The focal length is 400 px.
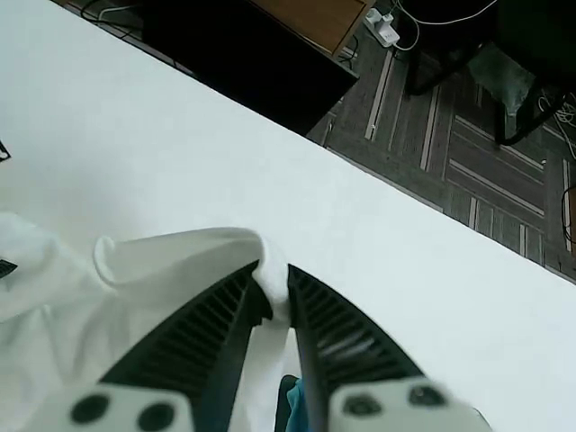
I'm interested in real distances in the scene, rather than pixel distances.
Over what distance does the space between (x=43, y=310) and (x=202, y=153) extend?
16.6 centimetres

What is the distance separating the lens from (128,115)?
33.2 cm

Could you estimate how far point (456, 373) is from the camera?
358mm

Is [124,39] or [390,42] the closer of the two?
[124,39]

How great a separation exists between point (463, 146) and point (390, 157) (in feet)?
1.244

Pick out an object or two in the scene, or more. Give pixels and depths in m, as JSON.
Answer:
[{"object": "brown wood panel", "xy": [314, 18], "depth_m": 1.083}, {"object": "white adapter", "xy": [382, 20], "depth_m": 1.676}]

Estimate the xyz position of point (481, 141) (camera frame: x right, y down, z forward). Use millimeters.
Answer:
(760, -307, 1677)

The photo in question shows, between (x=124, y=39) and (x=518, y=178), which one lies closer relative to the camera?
(x=124, y=39)

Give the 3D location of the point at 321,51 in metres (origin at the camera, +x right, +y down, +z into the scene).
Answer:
(0.061, -0.393, 0.972)

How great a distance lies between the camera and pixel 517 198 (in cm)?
162.5

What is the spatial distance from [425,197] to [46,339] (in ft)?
4.429

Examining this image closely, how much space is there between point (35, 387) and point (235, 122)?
9.72 inches

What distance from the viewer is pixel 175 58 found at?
1.129 metres

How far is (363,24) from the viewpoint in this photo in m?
1.688

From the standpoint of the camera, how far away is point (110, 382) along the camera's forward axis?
82 mm

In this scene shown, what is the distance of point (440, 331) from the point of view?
0.368 m

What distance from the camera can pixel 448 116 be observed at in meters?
1.660

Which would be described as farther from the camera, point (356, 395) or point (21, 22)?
point (21, 22)
